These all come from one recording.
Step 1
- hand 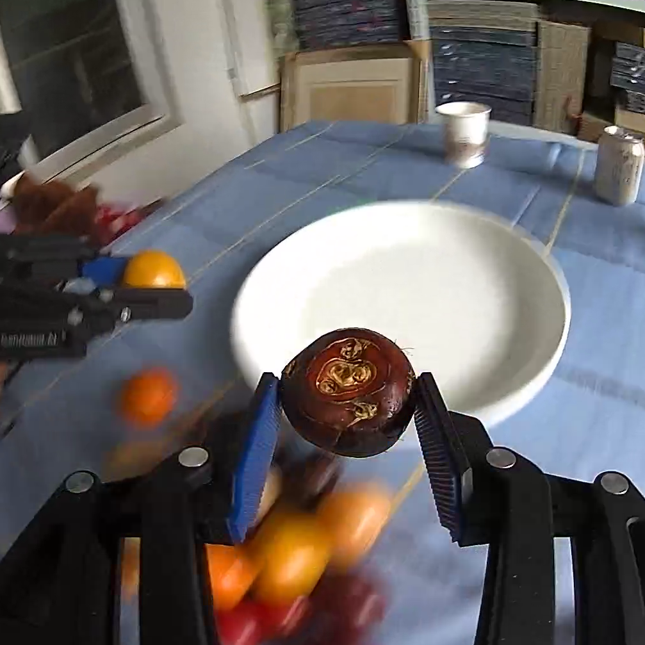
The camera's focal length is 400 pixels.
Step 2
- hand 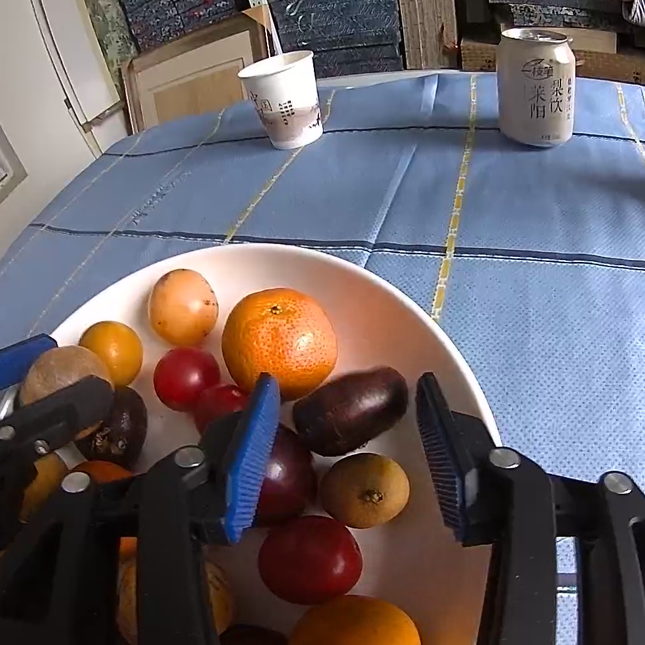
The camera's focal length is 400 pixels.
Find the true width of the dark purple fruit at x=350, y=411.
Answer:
2cm
